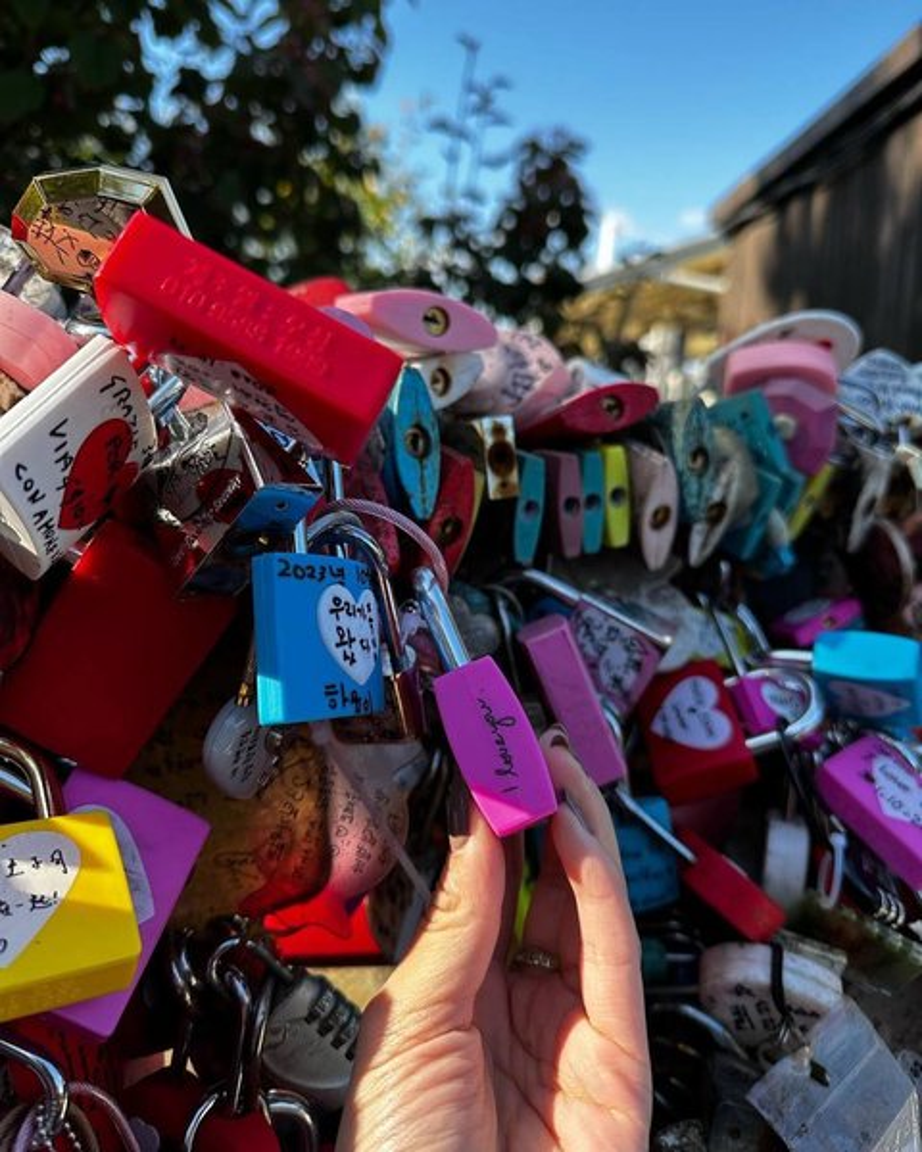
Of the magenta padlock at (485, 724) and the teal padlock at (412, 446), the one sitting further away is the teal padlock.
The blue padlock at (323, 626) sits 277 millimeters from the camera.
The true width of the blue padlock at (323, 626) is 29 millimeters.
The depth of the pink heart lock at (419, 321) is 386 millimeters.
